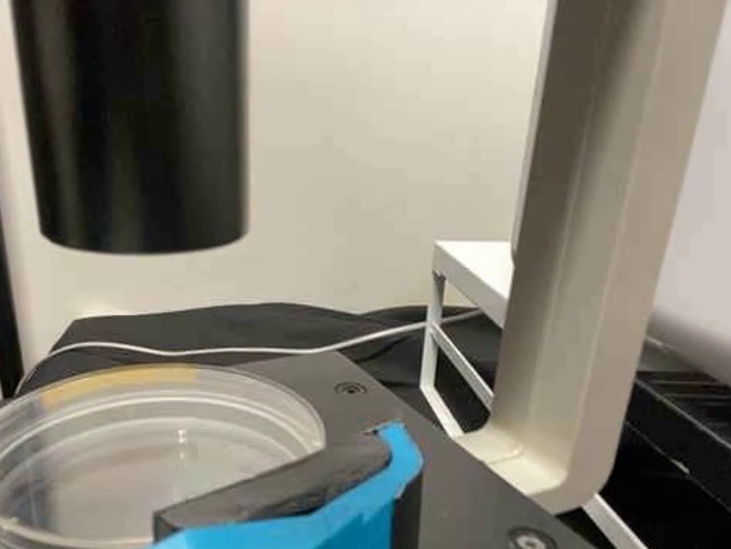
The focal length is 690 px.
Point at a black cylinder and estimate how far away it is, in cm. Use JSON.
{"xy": [132, 83], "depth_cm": 12.2}
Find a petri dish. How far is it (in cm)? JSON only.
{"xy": [224, 423], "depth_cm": 21.2}
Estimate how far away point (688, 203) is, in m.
0.292
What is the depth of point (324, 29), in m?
0.737
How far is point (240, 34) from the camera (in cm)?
13.4
